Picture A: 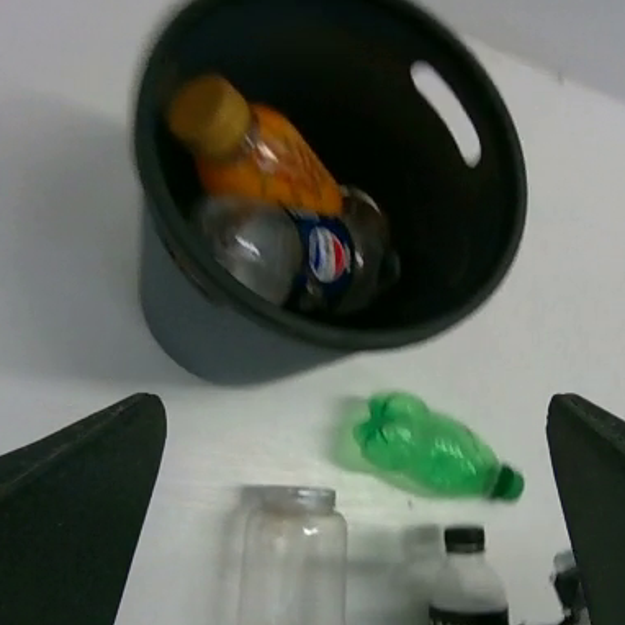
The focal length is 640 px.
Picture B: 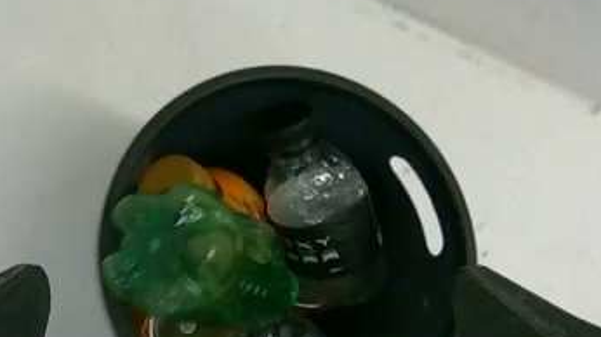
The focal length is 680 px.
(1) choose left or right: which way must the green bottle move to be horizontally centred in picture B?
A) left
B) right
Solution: B) right
